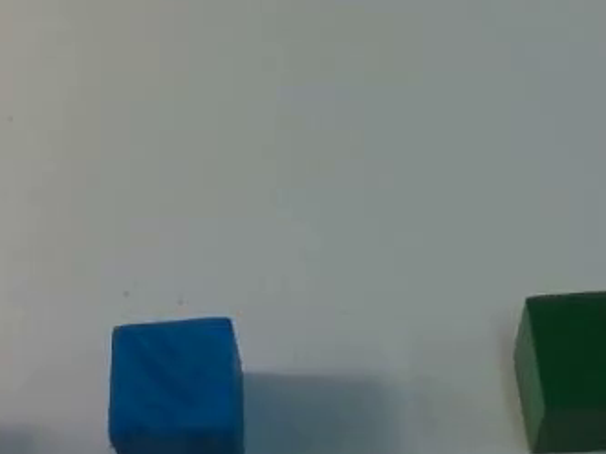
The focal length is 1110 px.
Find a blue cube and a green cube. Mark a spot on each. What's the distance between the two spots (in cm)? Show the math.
Blue cube: at (178, 399), depth: about 43.3 cm
Green cube: at (594, 368), depth: about 42.8 cm
Difference across the image: about 16.0 cm
Depth difference = 43.3 - 42.8 = 0.5 cm
Distance = sqrt(difference across the image^2 + depth difference^2) = sqrt(16.0^2 + 0.5^2) = 16.0 cm
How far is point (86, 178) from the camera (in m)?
0.561
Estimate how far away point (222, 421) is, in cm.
42.7
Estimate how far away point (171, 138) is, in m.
0.571
